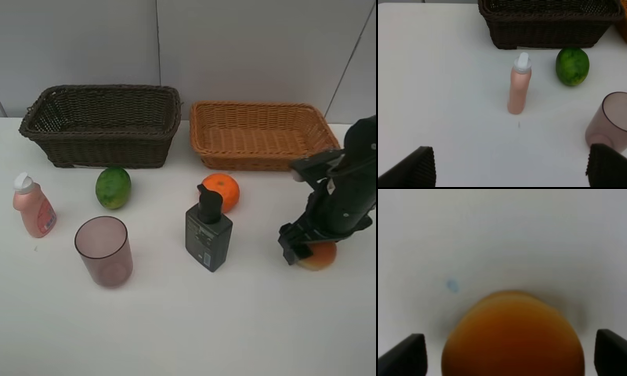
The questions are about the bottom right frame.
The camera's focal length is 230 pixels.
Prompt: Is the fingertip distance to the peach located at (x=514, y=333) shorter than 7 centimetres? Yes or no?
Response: Yes.

